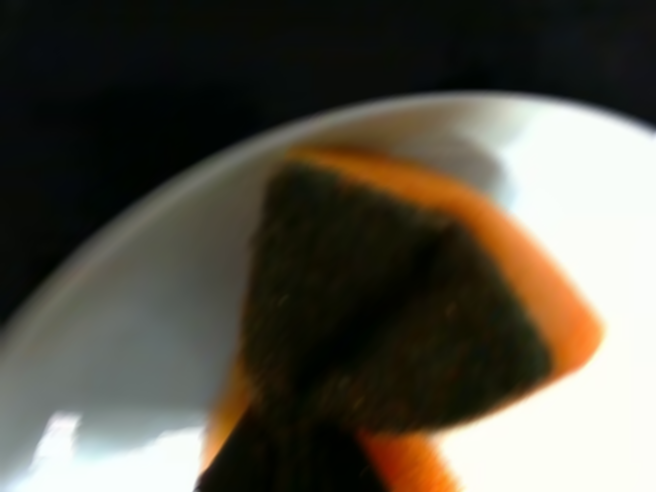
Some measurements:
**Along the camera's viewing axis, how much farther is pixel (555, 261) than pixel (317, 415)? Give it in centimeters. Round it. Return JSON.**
{"result_cm": 3}

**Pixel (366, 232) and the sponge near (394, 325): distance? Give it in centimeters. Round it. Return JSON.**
{"result_cm": 2}

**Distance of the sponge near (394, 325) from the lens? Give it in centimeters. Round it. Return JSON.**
{"result_cm": 9}

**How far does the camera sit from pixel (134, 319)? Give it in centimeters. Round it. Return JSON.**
{"result_cm": 9}

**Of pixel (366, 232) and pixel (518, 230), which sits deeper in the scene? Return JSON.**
{"result": "pixel (518, 230)"}

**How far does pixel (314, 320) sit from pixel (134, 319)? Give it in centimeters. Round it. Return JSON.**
{"result_cm": 4}

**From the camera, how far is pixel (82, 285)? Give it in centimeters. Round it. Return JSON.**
{"result_cm": 9}

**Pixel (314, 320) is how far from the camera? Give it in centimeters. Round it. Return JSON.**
{"result_cm": 9}

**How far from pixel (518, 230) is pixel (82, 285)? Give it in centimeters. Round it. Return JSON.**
{"result_cm": 9}

